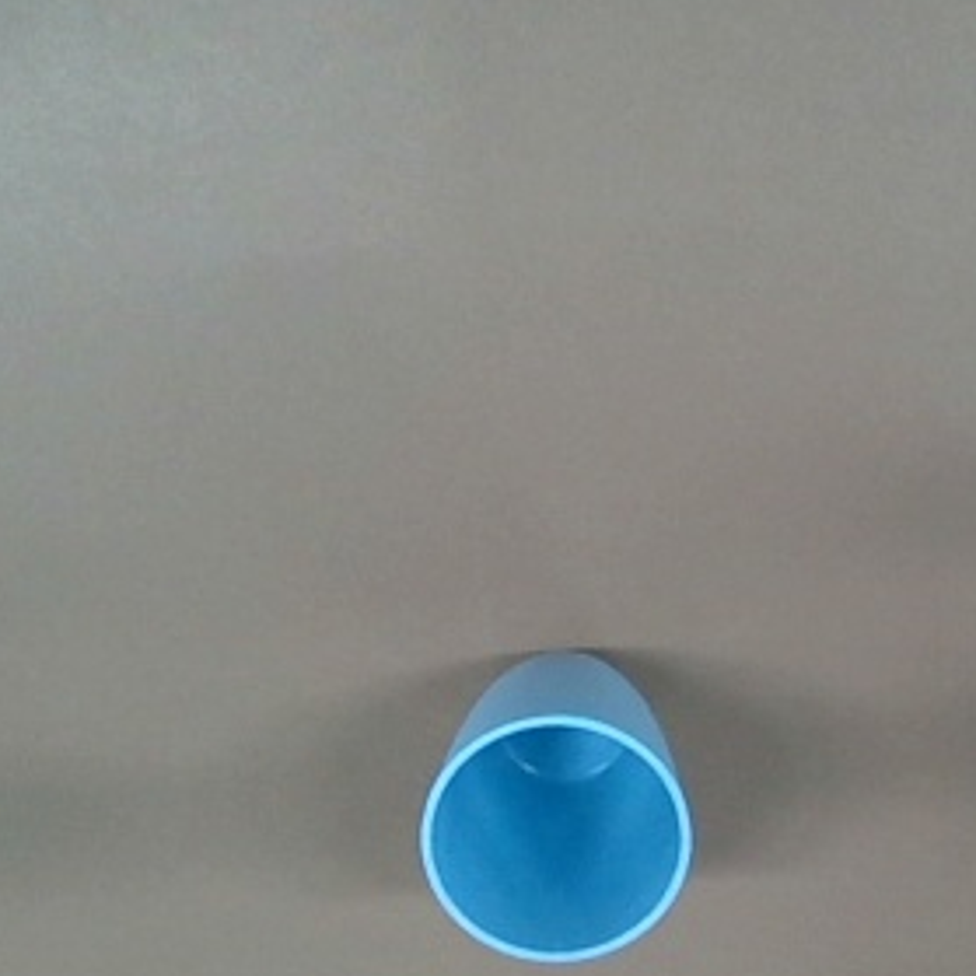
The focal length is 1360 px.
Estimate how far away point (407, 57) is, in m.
0.432
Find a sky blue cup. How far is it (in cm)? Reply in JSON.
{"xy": [554, 837], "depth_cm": 47.2}
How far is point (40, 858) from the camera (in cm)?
51.1
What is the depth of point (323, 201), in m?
0.444
